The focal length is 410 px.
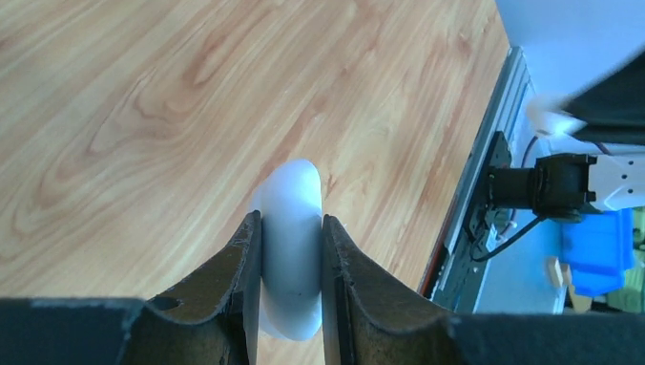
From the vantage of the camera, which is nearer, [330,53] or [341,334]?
[341,334]

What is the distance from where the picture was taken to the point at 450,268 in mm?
572

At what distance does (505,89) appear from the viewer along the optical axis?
73.0cm

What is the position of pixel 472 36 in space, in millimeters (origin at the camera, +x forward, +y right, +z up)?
(629, 226, 220)

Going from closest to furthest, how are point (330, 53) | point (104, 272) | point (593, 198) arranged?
point (104, 272), point (330, 53), point (593, 198)

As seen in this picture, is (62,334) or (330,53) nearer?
(62,334)

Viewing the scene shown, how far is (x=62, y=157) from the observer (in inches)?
8.60

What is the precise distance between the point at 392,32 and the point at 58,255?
0.394m

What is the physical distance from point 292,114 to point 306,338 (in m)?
0.233

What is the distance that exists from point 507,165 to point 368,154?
0.377 m

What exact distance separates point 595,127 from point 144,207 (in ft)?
0.797

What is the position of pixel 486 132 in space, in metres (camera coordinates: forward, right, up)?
(0.667, 0.258, 0.080)

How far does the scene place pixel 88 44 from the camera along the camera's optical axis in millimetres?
227

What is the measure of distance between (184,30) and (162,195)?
113mm

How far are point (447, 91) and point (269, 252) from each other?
0.488 meters

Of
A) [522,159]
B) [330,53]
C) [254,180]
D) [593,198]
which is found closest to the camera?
[254,180]

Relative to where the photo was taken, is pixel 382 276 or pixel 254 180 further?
pixel 254 180

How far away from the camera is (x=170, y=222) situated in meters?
0.267

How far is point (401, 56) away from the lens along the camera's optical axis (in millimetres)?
478

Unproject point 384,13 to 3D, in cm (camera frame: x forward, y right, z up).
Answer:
(45.3, 6.7, 18.5)

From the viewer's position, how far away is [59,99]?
216 millimetres

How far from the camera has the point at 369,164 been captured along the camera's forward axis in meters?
0.433

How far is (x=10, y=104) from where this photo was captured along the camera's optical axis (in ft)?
0.655
